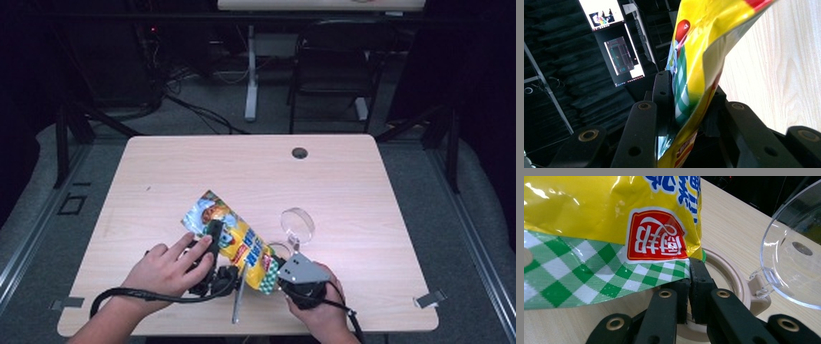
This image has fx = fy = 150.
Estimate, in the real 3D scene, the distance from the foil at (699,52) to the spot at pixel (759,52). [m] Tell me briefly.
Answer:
roughly 0.27 m
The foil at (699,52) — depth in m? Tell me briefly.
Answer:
Maybe 0.06 m.
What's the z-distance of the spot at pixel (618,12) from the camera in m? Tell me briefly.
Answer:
About 1.49 m from the camera.
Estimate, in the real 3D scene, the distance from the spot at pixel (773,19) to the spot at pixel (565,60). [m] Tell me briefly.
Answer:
Looks like 2.23 m.
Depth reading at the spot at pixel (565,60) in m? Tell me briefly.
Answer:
That's 1.89 m.
